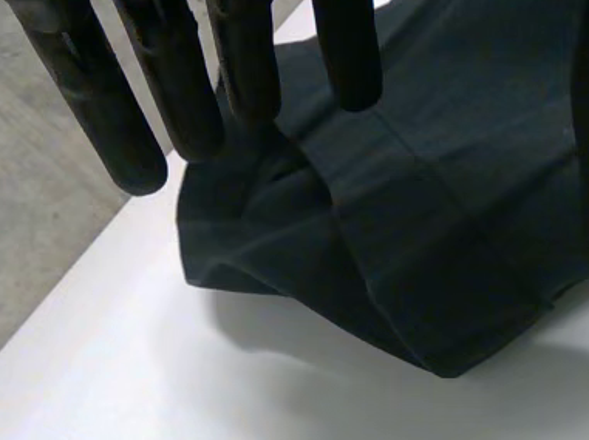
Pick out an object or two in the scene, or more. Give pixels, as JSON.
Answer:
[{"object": "cloth", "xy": [433, 193]}]

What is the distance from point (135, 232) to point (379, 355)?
0.327 metres

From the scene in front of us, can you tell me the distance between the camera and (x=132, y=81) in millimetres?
580

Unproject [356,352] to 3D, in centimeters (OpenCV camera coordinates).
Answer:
(2.1, 4.4, 19.7)

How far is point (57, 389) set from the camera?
35.4 centimetres

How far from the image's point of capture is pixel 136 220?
0.501 m

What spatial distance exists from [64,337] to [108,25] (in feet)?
0.964

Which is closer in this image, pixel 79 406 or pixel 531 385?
pixel 531 385

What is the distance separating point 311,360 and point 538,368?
0.085 metres

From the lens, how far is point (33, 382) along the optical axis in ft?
1.299

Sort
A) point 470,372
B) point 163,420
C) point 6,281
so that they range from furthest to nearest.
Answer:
point 6,281 > point 163,420 > point 470,372

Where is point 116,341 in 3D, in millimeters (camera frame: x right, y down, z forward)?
(-99, 69, 344)

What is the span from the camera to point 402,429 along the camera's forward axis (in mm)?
161

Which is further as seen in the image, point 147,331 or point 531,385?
point 147,331

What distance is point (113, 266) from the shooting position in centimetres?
45.3

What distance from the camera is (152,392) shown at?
10.72 inches

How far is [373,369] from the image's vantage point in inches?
7.31

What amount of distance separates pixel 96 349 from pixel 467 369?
0.854 feet
